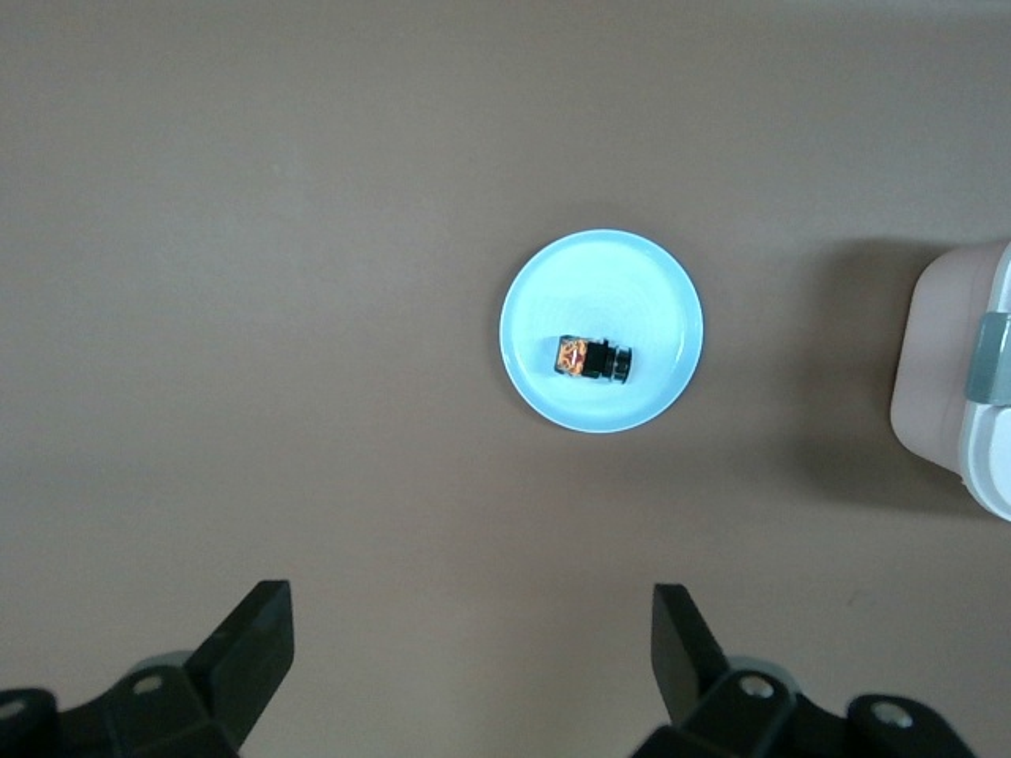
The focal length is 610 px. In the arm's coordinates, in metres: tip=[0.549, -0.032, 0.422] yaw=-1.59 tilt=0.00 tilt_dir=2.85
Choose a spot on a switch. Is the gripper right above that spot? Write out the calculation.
Switch: at (590, 360)
Going straight down, the gripper lands at: (501, 410)
Gap right in the picture ≈ 0.081 m
Gap up in the picture ≈ 0.048 m
Picture right, in the arm's axes = (cos(yaw), sin(yaw)) = (cos(-1.59), sin(-1.59)) = (-0.019, -1.000)
Picture up, in the arm's axes = (-sin(yaw), cos(yaw)) = (1.000, -0.019)
Move = gap right * picture right + gap up * picture up = 0.081 * (-0.019, -1.000) + 0.048 * (1.000, -0.019) = (0.046, -0.082) m
Goal = tip + move = (0.549, -0.032) + (0.046, -0.082) = (0.595, -0.114) m
Length of the move = sqrt(0.046^2 + (-0.082)^2) = 0.094 m
Lined up (within 0.02 m)? 0.094 >= 0.02, so no
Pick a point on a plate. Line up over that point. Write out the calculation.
Plate: at (599, 283)
Going straight down, the gripper lands at: (501, 410)
Gap right in the picture ≈ 0.094 m
Gap up in the picture ≈ 0.118 m
Picture right, in the arm's axes = (cos(yaw), sin(yaw)) = (cos(-1.59), sin(-1.59)) = (-0.019, -1.000)
Picture up, in the arm's axes = (-sin(yaw), cos(yaw)) = (1.000, -0.019)
Move = gap right * picture right + gap up * picture up = 0.094 * (-0.019, -1.000) + 0.118 * (1.000, -0.019) = (0.116, -0.096) m
Goal = tip + move = (0.549, -0.032) + (0.116, -0.096) = (0.665, -0.128) m
Length of the move = sqrt(0.116^2 + (-0.096)^2) = 0.151 m
Lined up to begin with (within 0.02 m)? 0.151 >= 0.02, so no
